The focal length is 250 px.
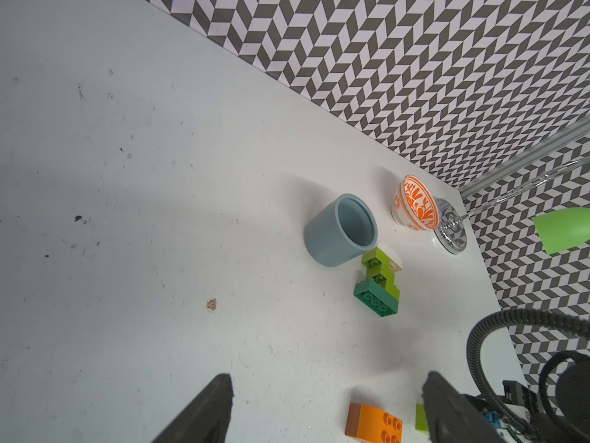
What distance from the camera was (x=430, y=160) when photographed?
0.697 metres

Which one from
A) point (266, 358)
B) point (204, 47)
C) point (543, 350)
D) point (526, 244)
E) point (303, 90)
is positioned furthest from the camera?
point (526, 244)

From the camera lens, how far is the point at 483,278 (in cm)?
64.5

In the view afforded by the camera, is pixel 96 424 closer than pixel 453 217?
Yes

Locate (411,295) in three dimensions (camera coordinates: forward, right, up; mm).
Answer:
(441, 221, -131)

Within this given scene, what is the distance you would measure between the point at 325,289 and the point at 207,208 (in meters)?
0.182

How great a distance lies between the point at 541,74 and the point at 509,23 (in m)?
0.173

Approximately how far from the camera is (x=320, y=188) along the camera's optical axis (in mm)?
426

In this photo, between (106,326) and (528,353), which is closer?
(106,326)

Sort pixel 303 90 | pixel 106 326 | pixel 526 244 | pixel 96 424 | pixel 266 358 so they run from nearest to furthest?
pixel 96 424
pixel 106 326
pixel 266 358
pixel 303 90
pixel 526 244

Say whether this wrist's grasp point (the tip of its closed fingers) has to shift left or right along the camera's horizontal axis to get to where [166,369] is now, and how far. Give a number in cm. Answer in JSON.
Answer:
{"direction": "left", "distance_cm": 11.8}

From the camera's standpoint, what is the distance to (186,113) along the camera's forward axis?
0.342 metres

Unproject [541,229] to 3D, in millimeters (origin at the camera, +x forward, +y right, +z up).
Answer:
(477, 522, -14)

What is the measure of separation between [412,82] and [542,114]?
390mm

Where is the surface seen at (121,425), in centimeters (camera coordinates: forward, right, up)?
(18.7, -12.9, -14.3)

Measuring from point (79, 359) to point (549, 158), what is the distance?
105.0 centimetres

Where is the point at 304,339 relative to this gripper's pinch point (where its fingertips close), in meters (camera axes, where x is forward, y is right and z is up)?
(0.201, 0.004, -0.078)

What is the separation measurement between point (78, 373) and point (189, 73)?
351 millimetres

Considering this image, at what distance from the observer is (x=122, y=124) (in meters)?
0.289

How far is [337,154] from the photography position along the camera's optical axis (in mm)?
500

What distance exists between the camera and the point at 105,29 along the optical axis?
330 mm

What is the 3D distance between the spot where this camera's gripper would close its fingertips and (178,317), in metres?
0.188

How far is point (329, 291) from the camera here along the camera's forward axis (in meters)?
0.343

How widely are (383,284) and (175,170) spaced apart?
0.314m

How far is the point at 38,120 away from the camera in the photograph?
25.0 centimetres

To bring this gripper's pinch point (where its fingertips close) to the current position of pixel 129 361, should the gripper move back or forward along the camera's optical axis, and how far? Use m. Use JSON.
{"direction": "forward", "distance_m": 0.114}

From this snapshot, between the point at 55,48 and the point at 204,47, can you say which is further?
the point at 204,47
